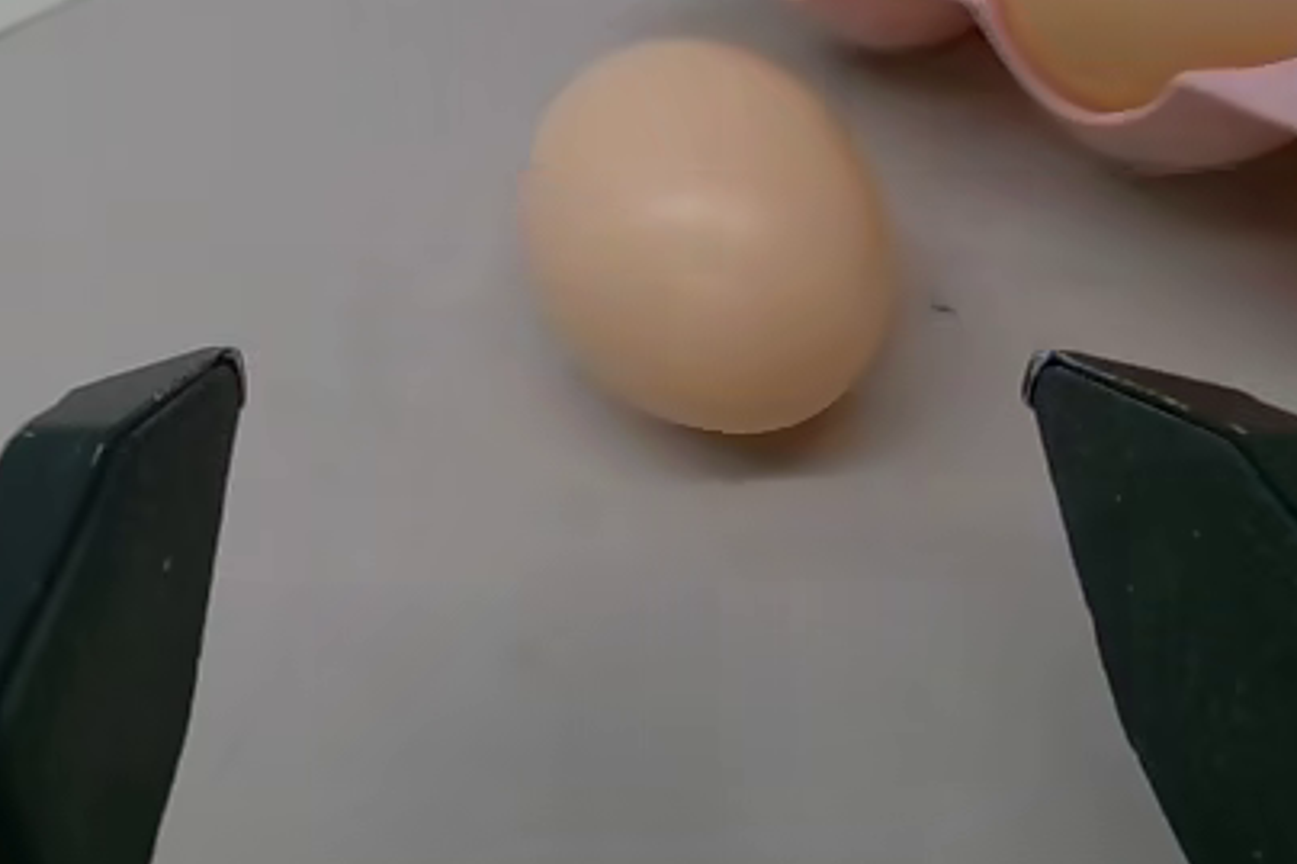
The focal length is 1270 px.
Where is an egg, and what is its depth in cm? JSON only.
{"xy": [704, 226], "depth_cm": 12.6}
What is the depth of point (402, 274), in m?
0.173
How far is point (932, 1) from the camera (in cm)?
15.7
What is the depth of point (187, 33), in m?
0.229
